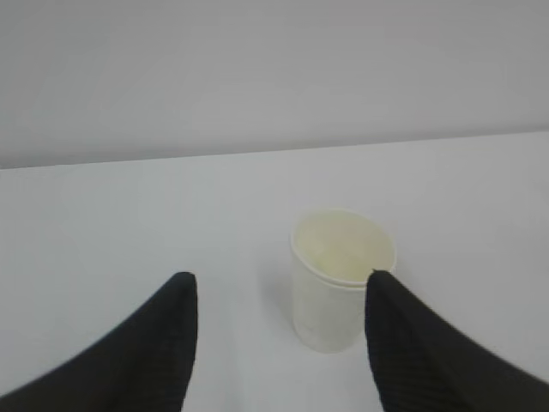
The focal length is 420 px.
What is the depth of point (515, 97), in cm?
58.8
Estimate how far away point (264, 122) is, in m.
0.53
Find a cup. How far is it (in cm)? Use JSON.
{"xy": [338, 245], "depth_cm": 30.4}
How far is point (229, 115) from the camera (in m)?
0.52
